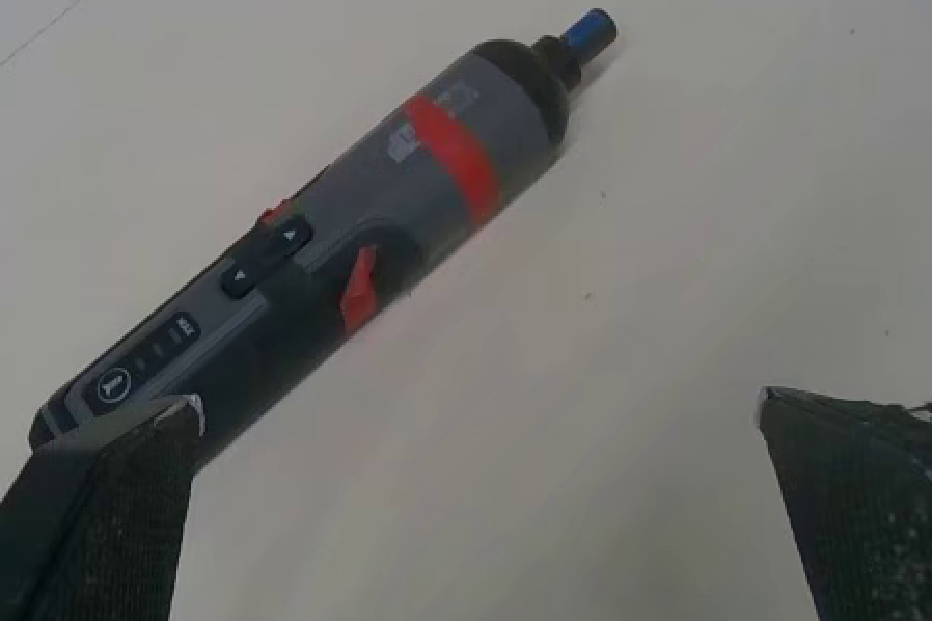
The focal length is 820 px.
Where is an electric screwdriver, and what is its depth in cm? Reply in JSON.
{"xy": [335, 252], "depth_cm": 19.0}
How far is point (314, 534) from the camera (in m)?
0.182
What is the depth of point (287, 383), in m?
0.197
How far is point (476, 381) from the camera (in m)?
0.191
